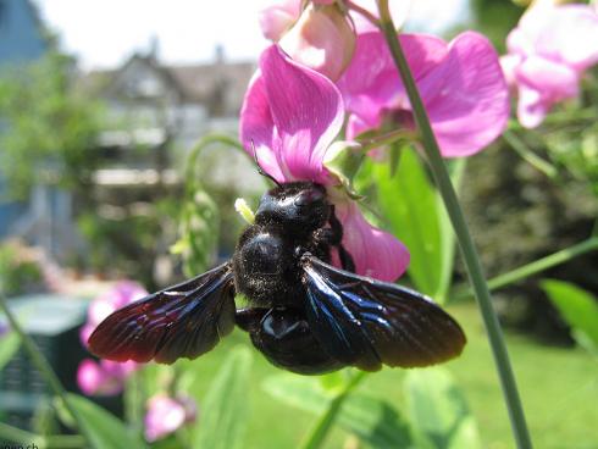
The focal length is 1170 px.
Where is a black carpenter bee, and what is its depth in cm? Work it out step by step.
Location: (287, 303)
Endpoints: (97, 328), (433, 303)
Size in pixels = √((433 − 97)² + (328 − 303)²) = 337 px
Real size ≈ 3.8 cm
Depth = focal length × real size / size in pixels = 1170 × 3.8 / 337 = 13.2 cm
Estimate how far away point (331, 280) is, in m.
0.124
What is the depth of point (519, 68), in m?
0.164
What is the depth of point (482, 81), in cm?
13.7
